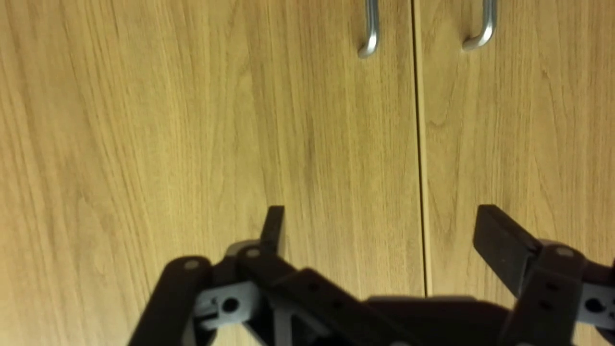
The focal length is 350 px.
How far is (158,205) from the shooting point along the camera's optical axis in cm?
26.3

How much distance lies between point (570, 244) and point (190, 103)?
0.31 m

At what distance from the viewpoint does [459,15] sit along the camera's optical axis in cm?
25.0

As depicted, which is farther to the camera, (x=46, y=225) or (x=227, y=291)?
(x=46, y=225)

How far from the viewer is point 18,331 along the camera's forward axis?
276 millimetres

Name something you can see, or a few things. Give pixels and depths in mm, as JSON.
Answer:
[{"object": "matching door", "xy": [542, 119], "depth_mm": 262}, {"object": "cupboard door", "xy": [192, 144], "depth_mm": 258}]

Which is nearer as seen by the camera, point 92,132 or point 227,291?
point 227,291

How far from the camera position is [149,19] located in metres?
0.25

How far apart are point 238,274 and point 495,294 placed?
0.823 ft

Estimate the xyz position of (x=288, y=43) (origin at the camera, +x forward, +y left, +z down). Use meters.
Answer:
(0.250, 0.014, -0.092)

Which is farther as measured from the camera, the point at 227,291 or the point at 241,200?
the point at 241,200

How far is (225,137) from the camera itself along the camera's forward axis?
25.8 cm

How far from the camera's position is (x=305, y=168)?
263mm

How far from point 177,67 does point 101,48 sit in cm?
5.5

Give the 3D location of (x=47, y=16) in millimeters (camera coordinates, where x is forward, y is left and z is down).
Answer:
(246, 182, -110)

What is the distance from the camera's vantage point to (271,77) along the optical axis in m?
0.25

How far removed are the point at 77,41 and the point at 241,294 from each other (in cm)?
23.4

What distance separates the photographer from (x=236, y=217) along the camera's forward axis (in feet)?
0.87
